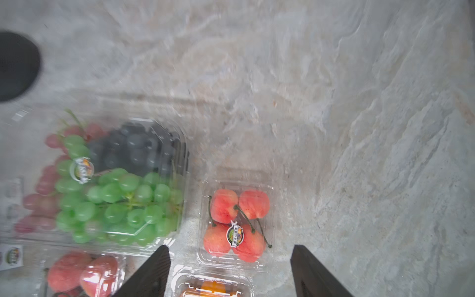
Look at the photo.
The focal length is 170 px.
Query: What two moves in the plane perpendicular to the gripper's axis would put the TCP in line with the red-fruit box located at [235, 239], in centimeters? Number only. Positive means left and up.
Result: -0.5, -9.0
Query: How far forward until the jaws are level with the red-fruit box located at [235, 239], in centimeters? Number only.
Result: 8.1
